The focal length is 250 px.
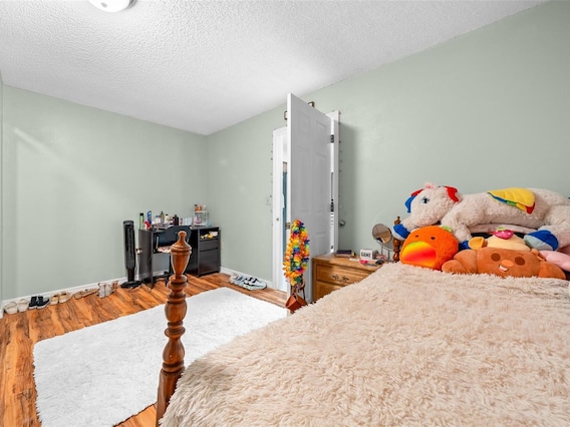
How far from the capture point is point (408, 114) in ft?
7.66

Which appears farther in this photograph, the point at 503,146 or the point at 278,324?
the point at 503,146

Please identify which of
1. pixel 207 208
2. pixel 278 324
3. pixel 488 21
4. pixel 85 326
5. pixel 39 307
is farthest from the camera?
pixel 207 208

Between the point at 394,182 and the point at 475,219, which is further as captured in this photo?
the point at 394,182

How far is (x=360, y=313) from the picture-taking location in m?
1.00

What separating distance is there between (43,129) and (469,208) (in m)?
4.47

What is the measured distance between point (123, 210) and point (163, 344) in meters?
2.41

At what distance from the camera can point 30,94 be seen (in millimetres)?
2939

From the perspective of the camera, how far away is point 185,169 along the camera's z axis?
4373mm

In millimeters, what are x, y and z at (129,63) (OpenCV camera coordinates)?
(-1493, -1442, 2404)

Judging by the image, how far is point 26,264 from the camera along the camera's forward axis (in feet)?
9.64

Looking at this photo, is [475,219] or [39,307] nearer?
[475,219]

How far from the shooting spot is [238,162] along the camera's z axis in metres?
4.07

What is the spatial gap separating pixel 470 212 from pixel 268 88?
2398 mm

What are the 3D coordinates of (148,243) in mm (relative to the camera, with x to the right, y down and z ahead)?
(-2009, 435, 3662)

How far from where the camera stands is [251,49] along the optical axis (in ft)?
7.30

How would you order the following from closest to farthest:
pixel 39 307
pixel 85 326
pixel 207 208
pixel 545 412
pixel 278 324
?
pixel 545 412 → pixel 278 324 → pixel 85 326 → pixel 39 307 → pixel 207 208

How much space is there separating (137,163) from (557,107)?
15.1 ft

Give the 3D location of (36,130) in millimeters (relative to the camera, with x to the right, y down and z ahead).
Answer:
(-2973, -989, 2974)

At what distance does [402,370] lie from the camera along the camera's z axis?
0.66 m

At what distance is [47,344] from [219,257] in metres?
2.48

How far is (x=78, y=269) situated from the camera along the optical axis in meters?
3.31

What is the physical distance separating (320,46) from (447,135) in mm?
1325
